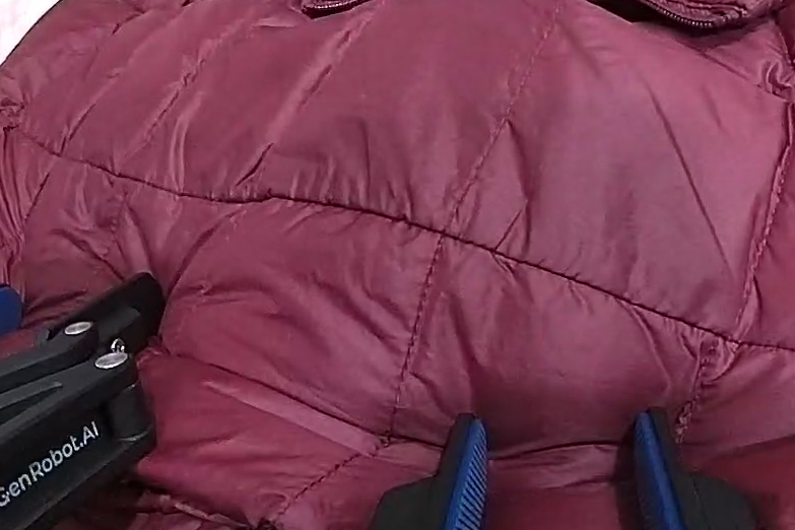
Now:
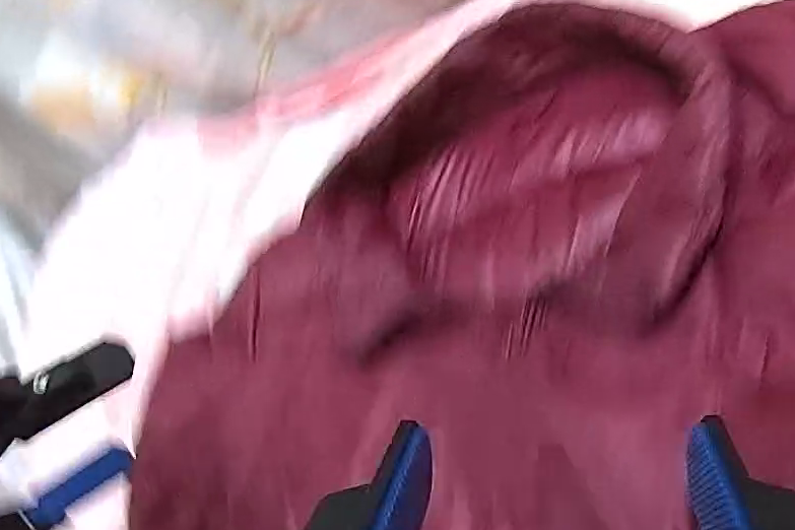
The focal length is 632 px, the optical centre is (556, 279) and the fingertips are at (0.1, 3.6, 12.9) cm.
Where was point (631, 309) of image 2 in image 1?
[694, 15]
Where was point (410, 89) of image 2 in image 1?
out of view
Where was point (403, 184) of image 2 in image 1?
out of view
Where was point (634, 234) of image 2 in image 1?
out of view
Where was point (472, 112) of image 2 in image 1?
out of view
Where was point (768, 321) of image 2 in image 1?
out of view
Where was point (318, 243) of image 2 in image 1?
out of view
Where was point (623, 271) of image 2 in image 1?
out of view
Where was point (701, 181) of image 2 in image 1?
out of view
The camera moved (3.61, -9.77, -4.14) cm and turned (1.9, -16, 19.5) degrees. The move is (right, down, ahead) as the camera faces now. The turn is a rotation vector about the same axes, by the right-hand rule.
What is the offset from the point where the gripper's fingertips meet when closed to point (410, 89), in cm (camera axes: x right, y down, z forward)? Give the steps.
In image 1: out of view, so can't triangulate
Depth ≈ 29.6 cm
Right of the camera ≈ -7.2 cm
Down from the camera ≈ -9.4 cm
Offset = (right, down, depth) − fingertips = (-7.2, -9.4, 29.6) − (0.1, 3.6, 12.9) = (-7.3, -13.0, 16.7) cm
Between the fingers? no
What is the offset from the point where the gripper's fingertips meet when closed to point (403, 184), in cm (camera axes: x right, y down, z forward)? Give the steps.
In image 1: out of view, so can't triangulate
Depth ≈ 33.3 cm
Right of the camera ≈ -8.3 cm
Down from the camera ≈ -5.2 cm
Offset = (right, down, depth) − fingertips = (-8.3, -5.2, 33.3) − (0.1, 3.6, 12.9) = (-8.4, -8.8, 20.4) cm
Between the fingers? no
